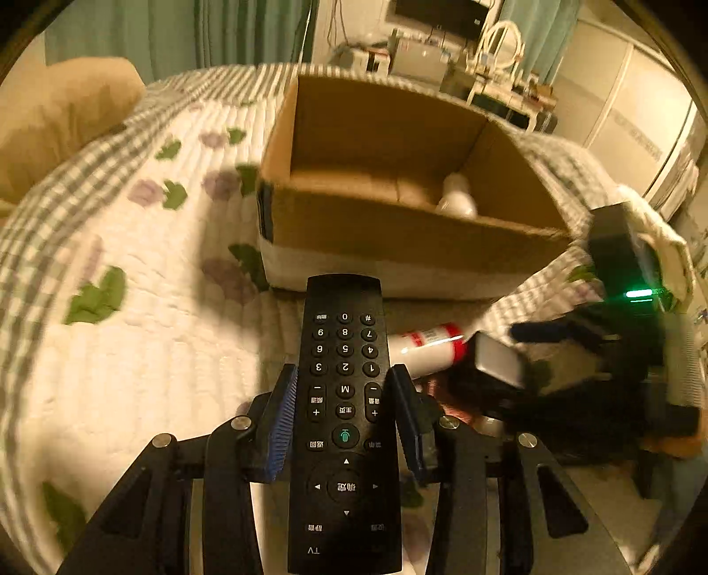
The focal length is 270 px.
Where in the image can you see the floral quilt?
(132, 354)

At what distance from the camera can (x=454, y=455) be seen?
0.198 ft

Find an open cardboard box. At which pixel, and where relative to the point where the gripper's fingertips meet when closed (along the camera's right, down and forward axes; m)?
[398, 230], offset (0.028, -0.071, 0.001)

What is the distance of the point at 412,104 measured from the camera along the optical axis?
218mm

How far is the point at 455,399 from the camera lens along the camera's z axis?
0.614ft

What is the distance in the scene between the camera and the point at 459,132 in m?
0.24

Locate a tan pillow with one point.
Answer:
(58, 119)

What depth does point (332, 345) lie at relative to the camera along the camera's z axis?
11.8 cm

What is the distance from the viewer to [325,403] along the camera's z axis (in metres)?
0.10

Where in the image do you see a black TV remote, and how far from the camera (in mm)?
(344,398), 102 mm

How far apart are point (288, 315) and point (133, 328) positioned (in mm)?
111

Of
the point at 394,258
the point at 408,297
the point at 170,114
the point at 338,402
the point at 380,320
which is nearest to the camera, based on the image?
the point at 338,402

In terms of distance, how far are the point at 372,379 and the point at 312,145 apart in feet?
0.84

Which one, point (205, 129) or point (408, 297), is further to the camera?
point (205, 129)

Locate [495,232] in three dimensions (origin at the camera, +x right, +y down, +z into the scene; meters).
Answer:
(0.086, -0.040, 0.133)

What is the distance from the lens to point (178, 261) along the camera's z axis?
0.503 ft

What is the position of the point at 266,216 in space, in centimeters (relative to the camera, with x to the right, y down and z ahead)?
(-3.8, -4.2, 12.4)

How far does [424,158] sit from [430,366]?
0.24 meters

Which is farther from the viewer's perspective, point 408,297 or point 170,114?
point 170,114

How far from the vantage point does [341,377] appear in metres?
0.11

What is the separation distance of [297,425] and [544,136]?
0.60 metres

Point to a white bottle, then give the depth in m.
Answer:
[458,199], 0.234 m
